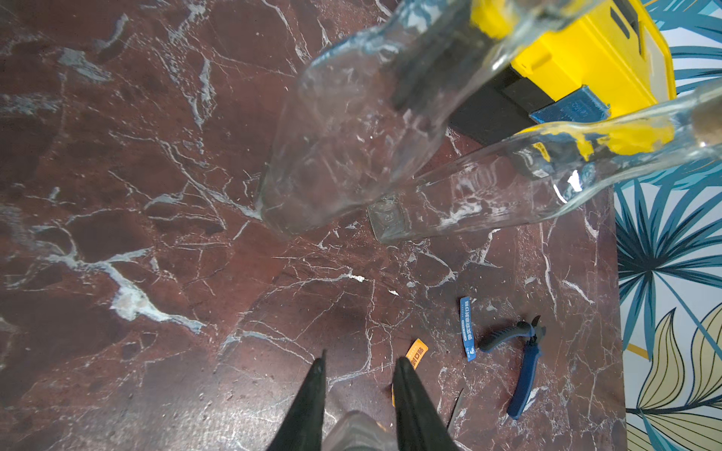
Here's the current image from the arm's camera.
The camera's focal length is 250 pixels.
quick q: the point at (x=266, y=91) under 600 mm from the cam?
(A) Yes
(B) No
A
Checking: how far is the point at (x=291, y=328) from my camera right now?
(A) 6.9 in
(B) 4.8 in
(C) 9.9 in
C
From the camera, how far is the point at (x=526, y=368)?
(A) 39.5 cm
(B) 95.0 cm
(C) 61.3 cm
A
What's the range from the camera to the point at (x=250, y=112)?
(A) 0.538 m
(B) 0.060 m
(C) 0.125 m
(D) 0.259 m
D
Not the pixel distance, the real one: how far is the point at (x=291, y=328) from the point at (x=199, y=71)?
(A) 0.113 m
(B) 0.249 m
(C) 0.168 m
B
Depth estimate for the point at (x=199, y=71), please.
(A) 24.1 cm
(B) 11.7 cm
A
